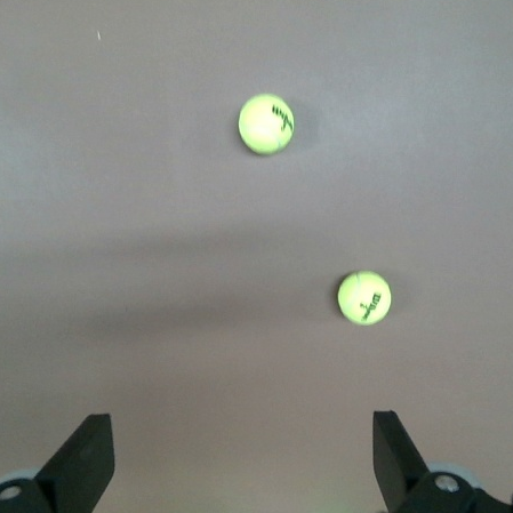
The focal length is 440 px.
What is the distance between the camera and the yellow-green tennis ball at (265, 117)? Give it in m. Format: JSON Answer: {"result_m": 0.516}
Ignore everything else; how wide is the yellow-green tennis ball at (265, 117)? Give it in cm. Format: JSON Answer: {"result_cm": 6.4}
